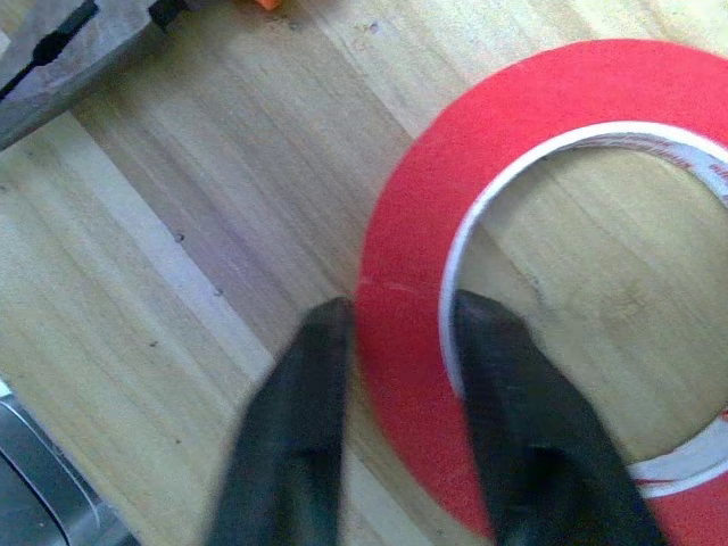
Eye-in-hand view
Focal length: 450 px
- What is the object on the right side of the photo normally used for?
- It is normally used for sticking or sealing things together.
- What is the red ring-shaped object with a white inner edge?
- A roll of tape
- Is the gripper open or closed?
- The gripper is partly open, with a gap between its two dark fingers.
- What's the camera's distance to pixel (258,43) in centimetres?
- about 10.3 cm
